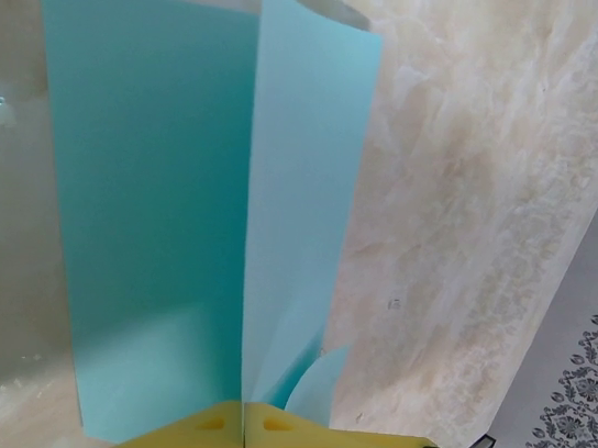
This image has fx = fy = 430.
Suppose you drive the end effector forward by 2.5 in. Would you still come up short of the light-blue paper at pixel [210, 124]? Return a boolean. false
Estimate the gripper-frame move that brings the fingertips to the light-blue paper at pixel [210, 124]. left 0.3 in, up 2.3 in, forward 1.4 in
